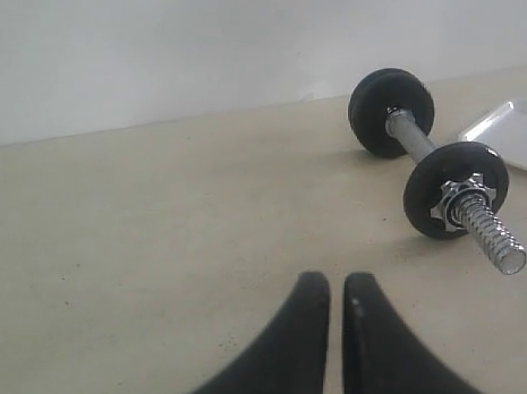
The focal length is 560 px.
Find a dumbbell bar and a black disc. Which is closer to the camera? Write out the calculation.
Dumbbell bar: at (455, 194), depth ≈ 38.7 cm
Black disc: at (384, 90), depth ≈ 50.1 cm
Comparison: 38.7 < 50.1
Answer: dumbbell bar
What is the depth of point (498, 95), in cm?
70.9
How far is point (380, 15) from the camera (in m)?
0.65
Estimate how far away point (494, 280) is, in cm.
39.5
